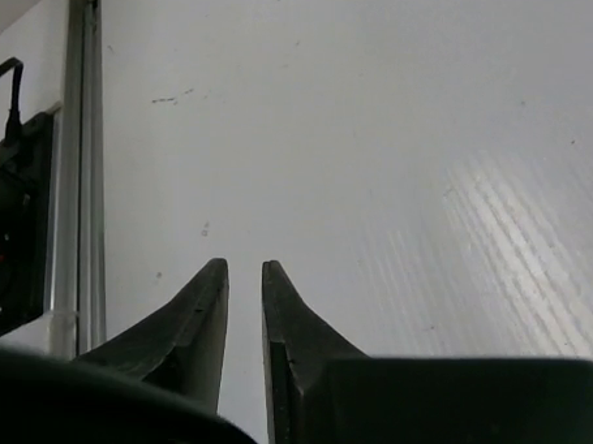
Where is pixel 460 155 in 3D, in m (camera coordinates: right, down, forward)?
(0.076, -0.031, 0.241)

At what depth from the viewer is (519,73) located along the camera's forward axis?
0.798 feet

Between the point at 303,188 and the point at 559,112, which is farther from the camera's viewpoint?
the point at 303,188

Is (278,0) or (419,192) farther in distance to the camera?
(278,0)

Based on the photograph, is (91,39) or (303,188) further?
(91,39)

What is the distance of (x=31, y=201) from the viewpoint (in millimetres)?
387

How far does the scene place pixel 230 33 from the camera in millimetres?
365

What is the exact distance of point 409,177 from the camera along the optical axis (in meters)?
0.250

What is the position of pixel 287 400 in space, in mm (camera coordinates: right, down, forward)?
(-1, 15, 42)

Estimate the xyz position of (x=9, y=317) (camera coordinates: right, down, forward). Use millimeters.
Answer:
(-202, 67, 349)

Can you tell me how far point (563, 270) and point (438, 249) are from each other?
49 millimetres

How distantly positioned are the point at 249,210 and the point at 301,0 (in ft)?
0.503

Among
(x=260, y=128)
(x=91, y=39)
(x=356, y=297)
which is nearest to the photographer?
(x=356, y=297)

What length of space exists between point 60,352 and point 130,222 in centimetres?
9.4

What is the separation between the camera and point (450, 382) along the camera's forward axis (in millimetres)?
33

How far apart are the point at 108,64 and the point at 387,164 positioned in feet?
0.966

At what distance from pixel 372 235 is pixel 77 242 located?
0.230 meters

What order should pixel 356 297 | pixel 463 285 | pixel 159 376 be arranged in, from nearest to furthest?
pixel 159 376, pixel 463 285, pixel 356 297

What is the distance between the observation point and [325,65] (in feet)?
1.002

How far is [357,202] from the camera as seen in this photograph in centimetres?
25.8

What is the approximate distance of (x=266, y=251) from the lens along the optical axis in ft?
0.898

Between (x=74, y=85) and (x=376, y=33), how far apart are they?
29.8 cm

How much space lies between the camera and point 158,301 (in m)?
0.298
